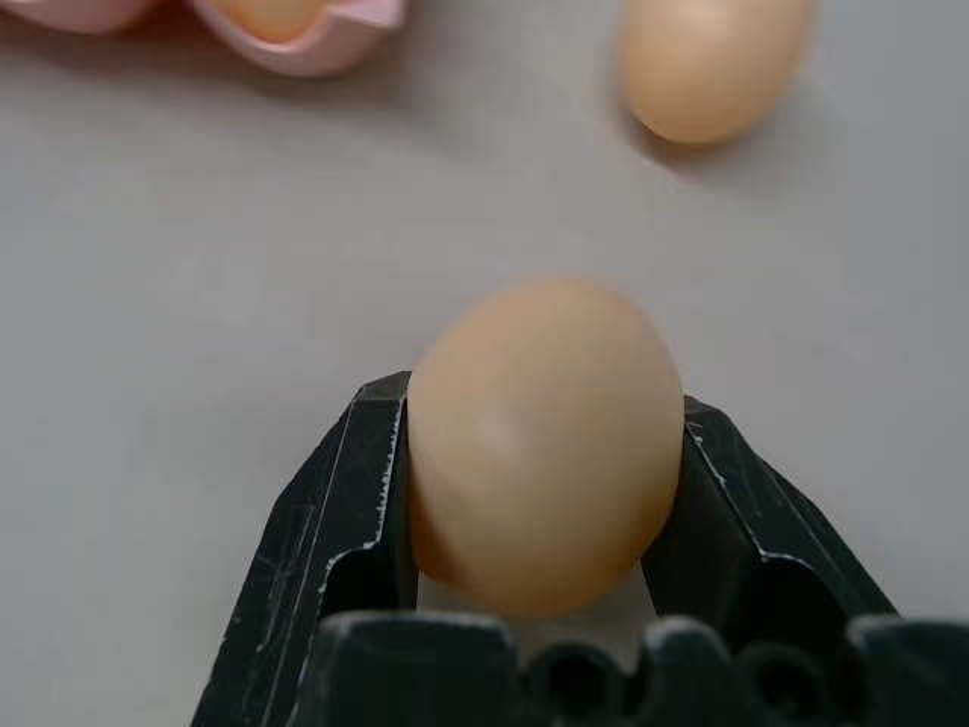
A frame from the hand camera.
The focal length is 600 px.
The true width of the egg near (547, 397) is 3.3 cm.
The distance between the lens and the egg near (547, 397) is 6.8 cm.
